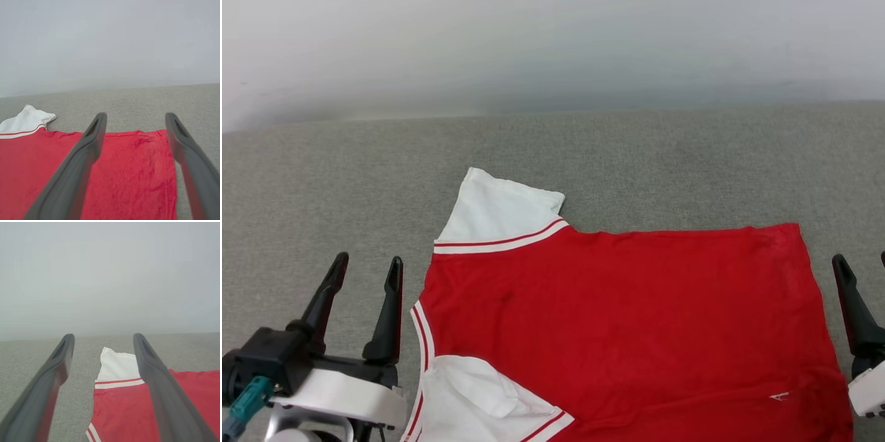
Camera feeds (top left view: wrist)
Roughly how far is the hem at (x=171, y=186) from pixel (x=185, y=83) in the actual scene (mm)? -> 511 mm
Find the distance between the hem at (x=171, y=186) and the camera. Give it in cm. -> 21 cm
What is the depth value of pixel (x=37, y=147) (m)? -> 0.34 m
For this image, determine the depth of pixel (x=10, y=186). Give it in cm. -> 28 cm
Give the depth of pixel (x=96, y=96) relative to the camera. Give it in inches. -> 19 in
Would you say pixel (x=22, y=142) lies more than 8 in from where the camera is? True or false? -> true
